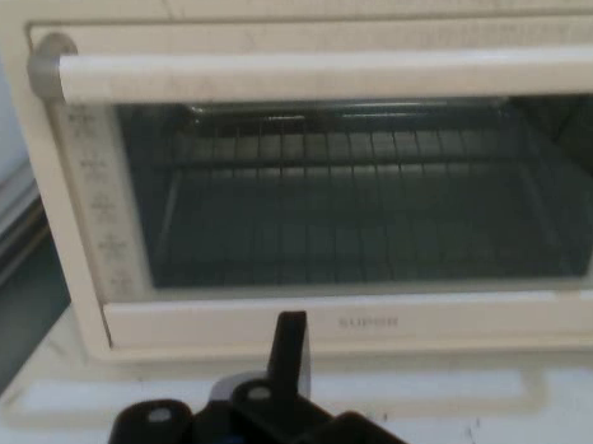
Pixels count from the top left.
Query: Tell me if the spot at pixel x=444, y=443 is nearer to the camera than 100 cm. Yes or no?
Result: yes
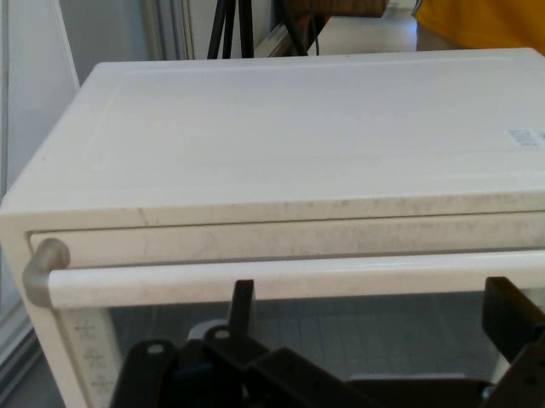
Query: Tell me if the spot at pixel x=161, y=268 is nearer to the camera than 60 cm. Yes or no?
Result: yes
